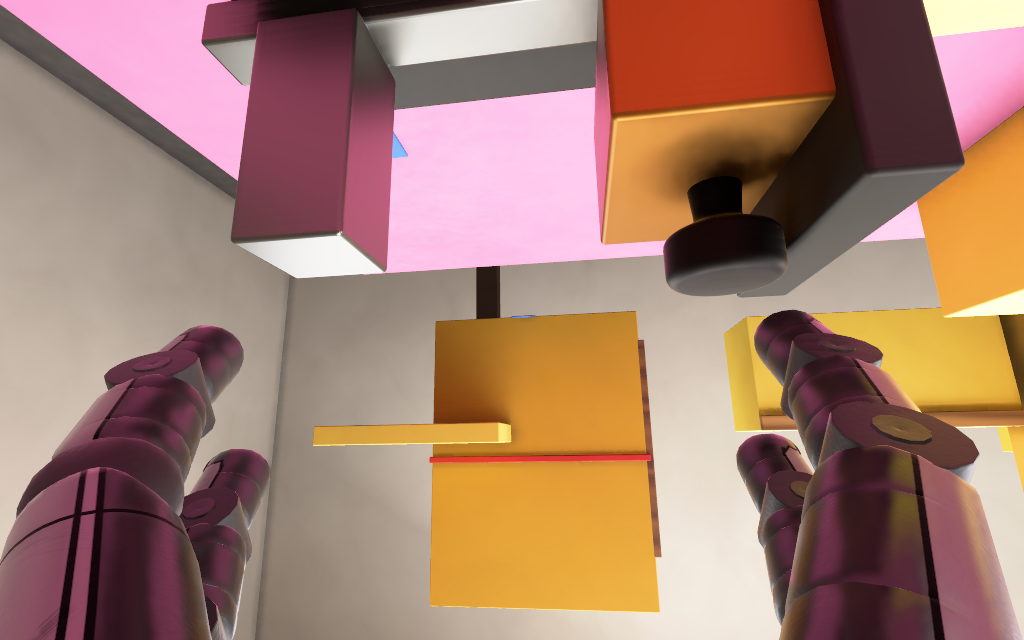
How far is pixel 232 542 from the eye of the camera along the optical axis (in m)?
0.108

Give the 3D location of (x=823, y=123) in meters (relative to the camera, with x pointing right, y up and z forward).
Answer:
(0.080, 0.051, 0.126)

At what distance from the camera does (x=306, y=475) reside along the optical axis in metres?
2.180

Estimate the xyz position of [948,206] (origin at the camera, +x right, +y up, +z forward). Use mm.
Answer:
(418, 109, 471)

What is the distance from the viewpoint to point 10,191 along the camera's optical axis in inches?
48.83

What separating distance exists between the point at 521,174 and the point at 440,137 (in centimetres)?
9.3

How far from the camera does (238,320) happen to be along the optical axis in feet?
6.715

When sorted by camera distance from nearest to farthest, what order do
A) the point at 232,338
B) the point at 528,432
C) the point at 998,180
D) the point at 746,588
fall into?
the point at 232,338
the point at 998,180
the point at 528,432
the point at 746,588

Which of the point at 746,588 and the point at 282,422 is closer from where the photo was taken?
the point at 746,588

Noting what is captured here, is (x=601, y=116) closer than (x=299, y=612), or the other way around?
(x=601, y=116)

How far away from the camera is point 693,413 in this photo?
2009 mm

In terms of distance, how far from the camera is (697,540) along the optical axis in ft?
6.229

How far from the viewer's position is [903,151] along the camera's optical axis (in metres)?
0.108

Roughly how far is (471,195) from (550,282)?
172.5 centimetres

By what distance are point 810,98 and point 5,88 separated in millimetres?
1834

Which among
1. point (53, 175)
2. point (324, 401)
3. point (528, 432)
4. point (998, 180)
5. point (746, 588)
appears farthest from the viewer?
point (324, 401)

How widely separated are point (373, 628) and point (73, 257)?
1.692 meters

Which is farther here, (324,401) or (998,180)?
(324,401)

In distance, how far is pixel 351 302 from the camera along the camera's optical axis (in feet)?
7.697

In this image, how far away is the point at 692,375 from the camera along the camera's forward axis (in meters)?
2.044

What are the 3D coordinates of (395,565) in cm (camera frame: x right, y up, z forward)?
(-48.3, -101.8, 203.7)

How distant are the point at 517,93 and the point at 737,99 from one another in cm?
15.6

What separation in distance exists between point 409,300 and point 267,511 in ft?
3.673
